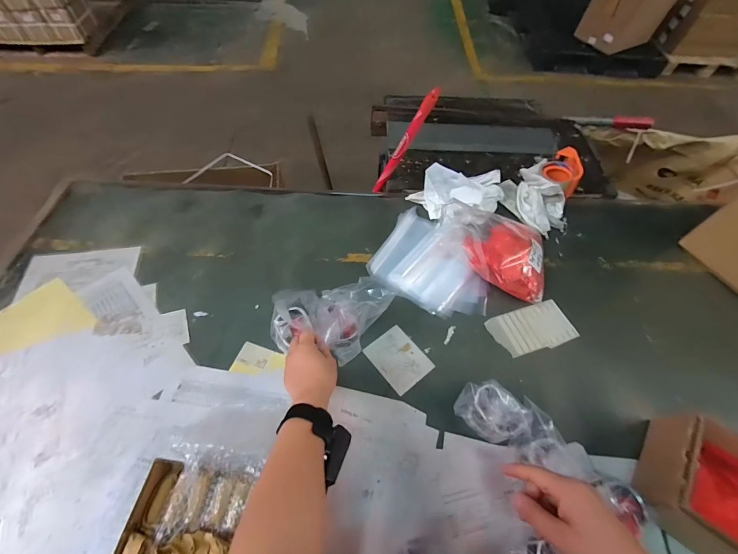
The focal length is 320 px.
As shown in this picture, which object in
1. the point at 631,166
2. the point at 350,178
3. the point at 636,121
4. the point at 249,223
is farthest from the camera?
the point at 350,178

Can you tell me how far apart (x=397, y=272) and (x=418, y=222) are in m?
0.164

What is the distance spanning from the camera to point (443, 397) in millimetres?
552

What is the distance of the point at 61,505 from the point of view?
452mm

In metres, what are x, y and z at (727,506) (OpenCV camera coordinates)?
(0.481, 0.308, 0.435)

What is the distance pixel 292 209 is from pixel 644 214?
84.8cm

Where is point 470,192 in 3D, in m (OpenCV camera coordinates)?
(0.227, -0.189, 0.725)

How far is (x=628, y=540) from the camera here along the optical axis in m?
0.296

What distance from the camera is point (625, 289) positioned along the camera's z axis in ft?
2.132

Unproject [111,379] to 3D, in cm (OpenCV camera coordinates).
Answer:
(-43.3, 17.3, 54.4)

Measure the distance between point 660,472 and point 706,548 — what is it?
3.66 inches

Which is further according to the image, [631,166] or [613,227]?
[631,166]

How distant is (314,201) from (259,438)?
0.519 metres

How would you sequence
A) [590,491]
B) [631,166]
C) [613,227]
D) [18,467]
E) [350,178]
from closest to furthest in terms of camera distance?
[590,491] < [18,467] < [613,227] < [631,166] < [350,178]

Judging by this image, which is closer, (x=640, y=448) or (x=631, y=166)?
(x=640, y=448)

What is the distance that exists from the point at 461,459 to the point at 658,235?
27.82 inches

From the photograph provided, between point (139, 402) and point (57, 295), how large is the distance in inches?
12.16

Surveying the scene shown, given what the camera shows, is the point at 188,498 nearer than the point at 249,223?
Yes

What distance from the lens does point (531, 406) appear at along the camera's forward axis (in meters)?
0.506

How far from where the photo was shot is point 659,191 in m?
1.324

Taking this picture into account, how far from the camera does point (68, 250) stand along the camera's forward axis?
67.8 cm

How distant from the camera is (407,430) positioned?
520mm

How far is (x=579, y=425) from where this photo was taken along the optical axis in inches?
21.33
